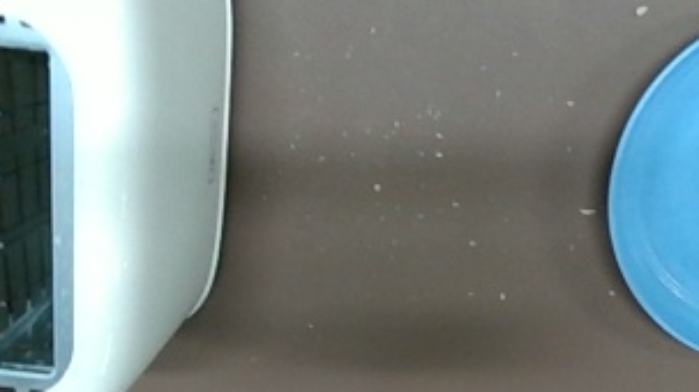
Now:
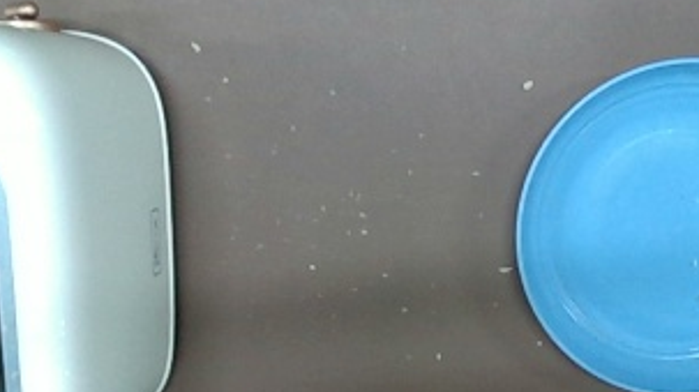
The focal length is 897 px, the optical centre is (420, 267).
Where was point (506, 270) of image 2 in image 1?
[588, 212]
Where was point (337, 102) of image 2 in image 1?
[427, 6]
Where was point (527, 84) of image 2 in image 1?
[640, 9]
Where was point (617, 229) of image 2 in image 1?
out of view
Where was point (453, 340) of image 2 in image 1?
[519, 280]
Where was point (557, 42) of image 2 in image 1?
out of view
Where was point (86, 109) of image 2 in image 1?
out of view
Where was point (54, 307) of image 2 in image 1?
[116, 222]
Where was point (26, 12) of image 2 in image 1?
out of view
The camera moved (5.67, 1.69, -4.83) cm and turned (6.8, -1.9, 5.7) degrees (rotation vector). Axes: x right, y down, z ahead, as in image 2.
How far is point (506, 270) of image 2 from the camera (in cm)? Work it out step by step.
Same point in image 1: (588, 212)
Lens distortion: small
Corrected for the turn = (588, 212) rotated by (-6.8, 1.9, -5.7) degrees = (618, 300)
Shift in x = 618 − 506 = 112 px
Pixels from centre = 618 − 420 = 198 px
Depth = (focal length × move right − pixels from centre × move ahead) / shift = (897 × 5.67 − 198 × (-4.83)) / 112 = (5085.99 − (-956.34)) / 112 = 6042.33 / 112 = 53.9 cm
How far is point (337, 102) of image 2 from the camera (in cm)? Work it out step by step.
Same point in image 1: (427, 6)
Lens distortion: small
Corrected for the turn = (427, 6) rotated by (-6.8, 1.9, -5.7) degrees = (436, 117)
Shift in x = 436 − 337 = 99 px
Pixels from centre = 436 − 420 = 16 px
Depth = (focal length × move right − pixels from centre × move ahead) / shift = (897 × 5.67 − 16 × (-4.83)) / 99 = (5085.99 − (-77.28)) / 99 = 5163.27 / 99 = 52.2 cm
